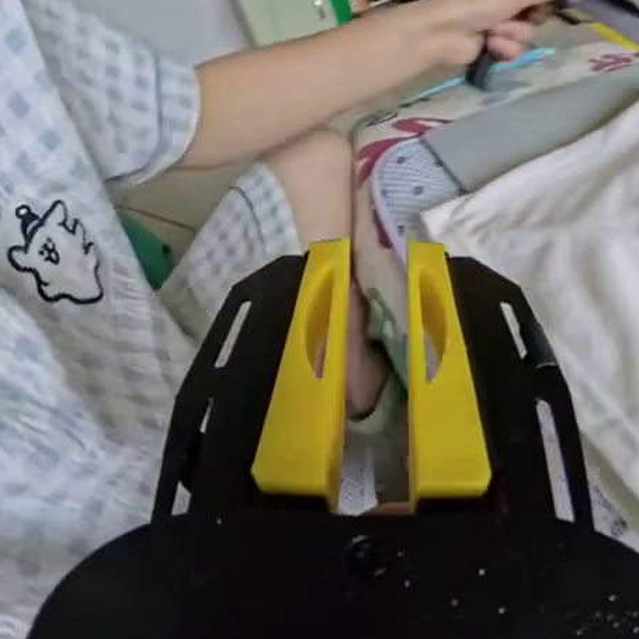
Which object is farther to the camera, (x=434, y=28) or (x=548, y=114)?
(x=548, y=114)

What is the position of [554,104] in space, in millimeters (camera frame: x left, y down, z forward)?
(-284, -257, 377)

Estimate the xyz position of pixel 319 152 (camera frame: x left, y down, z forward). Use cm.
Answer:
(0.4, -21.1, 47.3)

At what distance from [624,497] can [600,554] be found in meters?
0.221

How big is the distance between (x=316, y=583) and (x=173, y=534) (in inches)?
0.89

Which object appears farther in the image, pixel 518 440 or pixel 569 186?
pixel 569 186

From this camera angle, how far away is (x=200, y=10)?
211.2cm

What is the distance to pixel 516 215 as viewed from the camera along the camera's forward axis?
318 mm

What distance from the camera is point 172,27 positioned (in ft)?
7.087

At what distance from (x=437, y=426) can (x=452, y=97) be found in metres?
0.538

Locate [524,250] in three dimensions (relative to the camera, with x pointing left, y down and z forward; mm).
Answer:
(-168, -53, 292)

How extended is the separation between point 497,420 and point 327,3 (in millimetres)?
2546

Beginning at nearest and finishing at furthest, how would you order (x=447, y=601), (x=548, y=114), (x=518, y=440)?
1. (x=447, y=601)
2. (x=518, y=440)
3. (x=548, y=114)

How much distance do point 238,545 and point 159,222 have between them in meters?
1.826

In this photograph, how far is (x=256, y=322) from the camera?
9.3 centimetres

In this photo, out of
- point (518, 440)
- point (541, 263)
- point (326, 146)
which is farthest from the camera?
point (326, 146)

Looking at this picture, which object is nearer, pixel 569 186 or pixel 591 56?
pixel 569 186

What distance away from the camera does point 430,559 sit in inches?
1.91

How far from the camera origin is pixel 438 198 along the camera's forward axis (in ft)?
1.242

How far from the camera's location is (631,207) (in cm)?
26.4

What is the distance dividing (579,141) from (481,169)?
0.110 metres

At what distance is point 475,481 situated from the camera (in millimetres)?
61

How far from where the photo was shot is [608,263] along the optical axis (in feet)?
0.819
